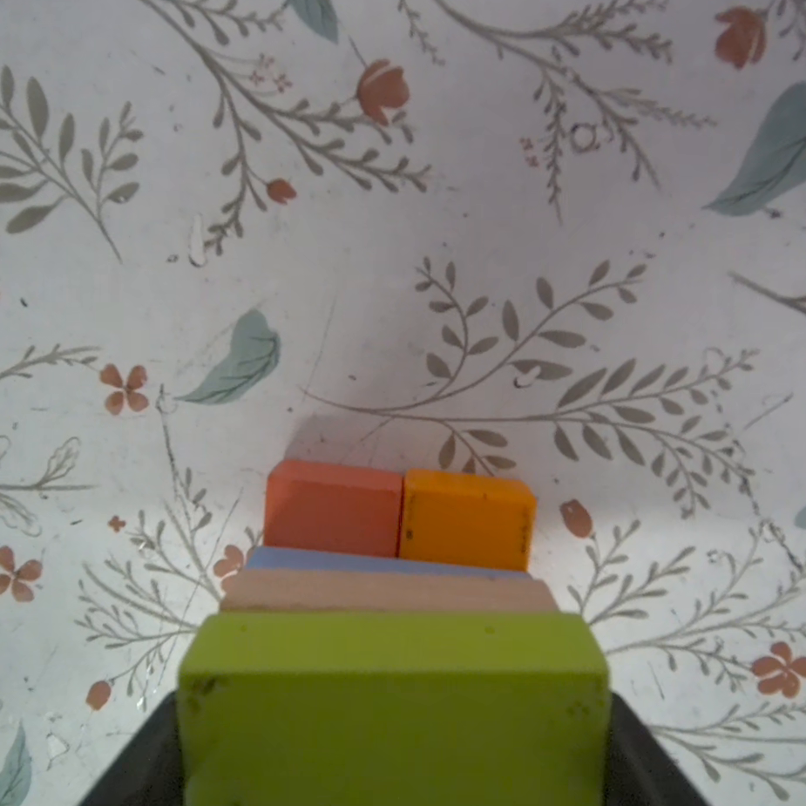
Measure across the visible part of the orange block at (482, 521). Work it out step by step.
True size ≈ 2.8 cm
Opposite edges: (402, 513), (532, 527)
Size in pixels = √((532 − 402)² + (527 − 513)²) = 131 px
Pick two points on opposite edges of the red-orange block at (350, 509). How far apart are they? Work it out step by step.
True size ≈ 3.0 cm
Opposite edges: (266, 501), (402, 515)
Size in pixels = √((402 − 266)² + (515 − 501)²) = 137 px
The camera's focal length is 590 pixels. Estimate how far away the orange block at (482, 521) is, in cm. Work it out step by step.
Distance from the camera = focal length × true size / size in pixels = 590 × 2.8 / 131 = 12.6 cm
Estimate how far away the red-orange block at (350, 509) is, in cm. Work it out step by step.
Distance from the camera = focal length × true size / size in pixels = 590 × 3.0 / 137 = 12.9 cm
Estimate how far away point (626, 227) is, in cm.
13.1
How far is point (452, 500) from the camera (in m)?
0.126
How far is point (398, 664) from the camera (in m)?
0.081
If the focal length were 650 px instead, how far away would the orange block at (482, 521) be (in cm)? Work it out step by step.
Distance from the camera = focal length × true size / size in pixels = 650 × 2.8 / 131 = 13.9 cm
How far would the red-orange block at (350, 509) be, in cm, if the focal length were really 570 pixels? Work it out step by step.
Distance from the camera = focal length × true size / size in pixels = 570 × 3.0 / 137 = 12.5 cm
